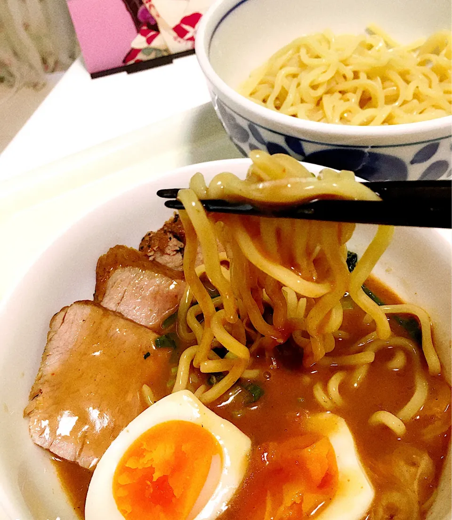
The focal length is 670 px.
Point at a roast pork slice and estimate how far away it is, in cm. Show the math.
Position in the image: (93, 380)
Edge pixels: (55, 454), (124, 318)
Size in pixels = sqrt((124 - 55)**2 + (454 - 318)**2) = 153 px
Actual size ~ 5.6 cm
Depth = focal length * actual size / size in pixels = 670 * 5.6 / 153 = 24.5 cm
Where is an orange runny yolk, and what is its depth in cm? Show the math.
Position in the image: (291, 479)
Edge pixels: (243, 510), (333, 451)
Size in pixels = sqrt((333 - 243)**2 + (510 - 451)**2) = 108 px
Actual size ~ 3.6 cm
Depth = focal length * actual size / size in pixels = 670 * 3.6 / 108 = 22.3 cm
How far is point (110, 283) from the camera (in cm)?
26.8
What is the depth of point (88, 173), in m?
0.308
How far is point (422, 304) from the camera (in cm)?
25.9
